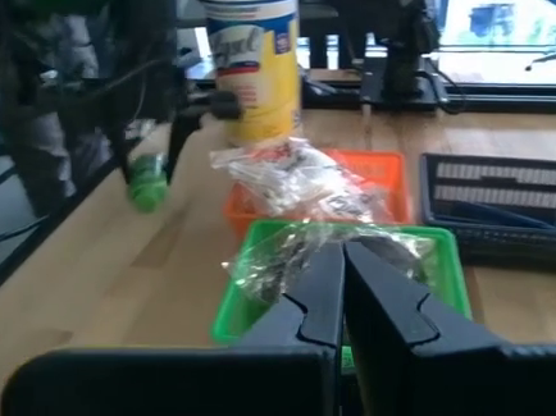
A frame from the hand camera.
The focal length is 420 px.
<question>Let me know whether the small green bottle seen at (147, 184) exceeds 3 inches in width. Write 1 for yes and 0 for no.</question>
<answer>0</answer>
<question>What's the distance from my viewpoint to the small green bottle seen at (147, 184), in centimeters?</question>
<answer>I'd say 41.3 centimeters.</answer>
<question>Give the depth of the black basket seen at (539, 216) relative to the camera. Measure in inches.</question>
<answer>Depth: 15.9 inches.</answer>
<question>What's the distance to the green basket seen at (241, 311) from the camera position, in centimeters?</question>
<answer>It's about 27.7 centimeters away.</answer>
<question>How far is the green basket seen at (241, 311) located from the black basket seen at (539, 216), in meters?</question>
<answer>Approximately 0.304 meters.</answer>
